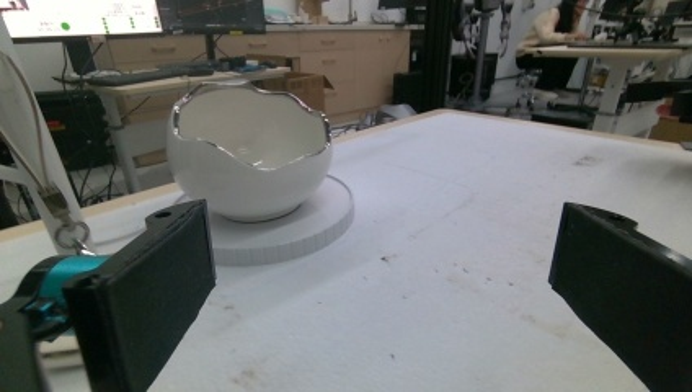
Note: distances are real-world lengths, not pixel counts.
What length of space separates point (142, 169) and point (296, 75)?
1.117 meters

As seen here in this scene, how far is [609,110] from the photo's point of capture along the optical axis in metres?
1.789

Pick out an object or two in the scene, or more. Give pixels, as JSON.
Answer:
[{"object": "monitor", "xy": [80, 17]}]

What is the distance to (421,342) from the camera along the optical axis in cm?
19.7

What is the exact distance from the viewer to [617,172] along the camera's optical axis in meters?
0.422

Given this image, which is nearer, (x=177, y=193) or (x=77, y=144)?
(x=177, y=193)

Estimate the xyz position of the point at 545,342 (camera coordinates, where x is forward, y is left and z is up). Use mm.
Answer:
(195, -111, -81)

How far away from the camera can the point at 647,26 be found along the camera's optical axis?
2200 mm

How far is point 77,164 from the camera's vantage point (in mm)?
2215

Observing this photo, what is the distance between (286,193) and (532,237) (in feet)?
0.673

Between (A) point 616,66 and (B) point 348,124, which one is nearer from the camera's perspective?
(A) point 616,66

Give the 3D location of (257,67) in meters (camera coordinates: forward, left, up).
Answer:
(1.569, 0.396, 0.570)

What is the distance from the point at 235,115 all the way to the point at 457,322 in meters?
0.251

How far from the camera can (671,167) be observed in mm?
434

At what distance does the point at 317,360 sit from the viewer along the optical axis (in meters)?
0.187

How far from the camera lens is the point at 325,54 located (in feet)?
9.173

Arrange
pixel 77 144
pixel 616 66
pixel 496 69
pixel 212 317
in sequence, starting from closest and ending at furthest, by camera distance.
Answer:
1. pixel 212 317
2. pixel 616 66
3. pixel 77 144
4. pixel 496 69

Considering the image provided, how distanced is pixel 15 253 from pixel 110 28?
4.747 ft
